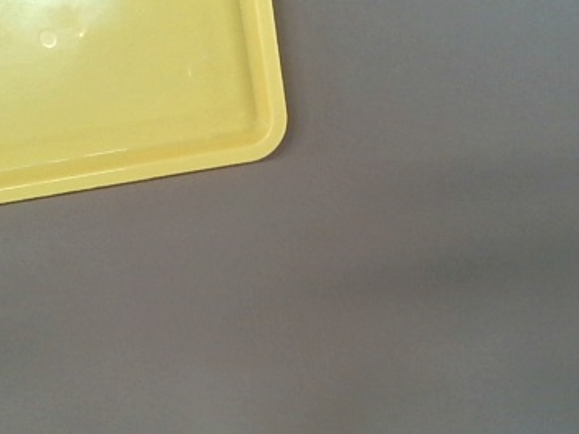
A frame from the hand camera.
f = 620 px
camera to pixel (559,221) distance pls
Measure in cm. ~62.3 centimetres
what depth is the yellow tray at (61,23) at
Measure in cm. ~52.9 centimetres
Let me check the distance from the yellow tray at (61,23) to pixel (199,104). Measure in cm. ~13.8 centimetres
Distance of pixel (2,334) from the lens? Measure in cm. ~59.2 centimetres
